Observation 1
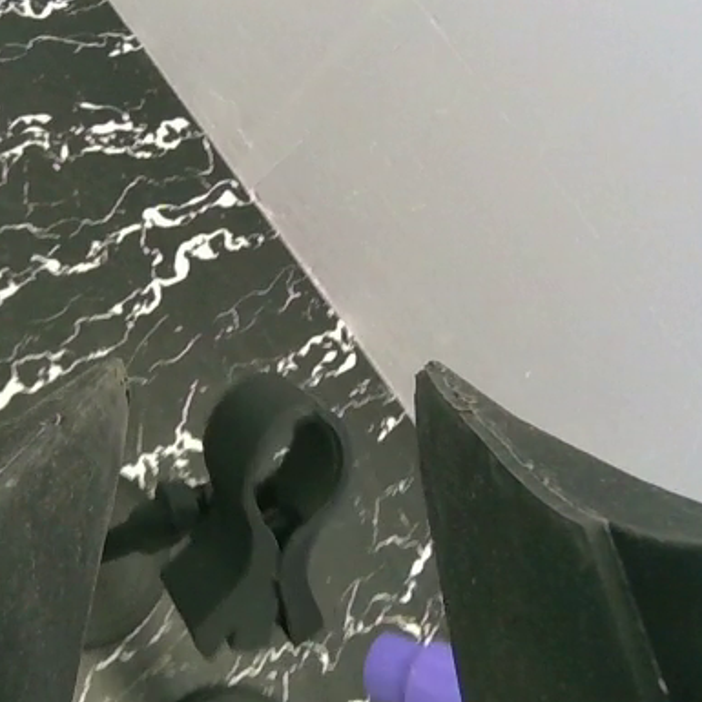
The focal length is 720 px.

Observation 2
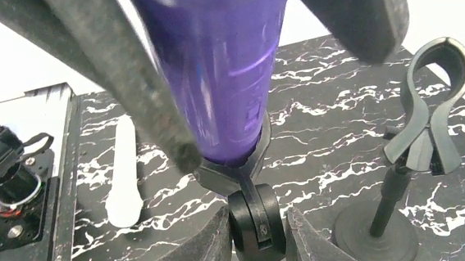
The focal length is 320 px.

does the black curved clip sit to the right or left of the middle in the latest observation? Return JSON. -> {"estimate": "right"}
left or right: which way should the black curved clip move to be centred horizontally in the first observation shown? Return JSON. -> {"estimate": "right"}
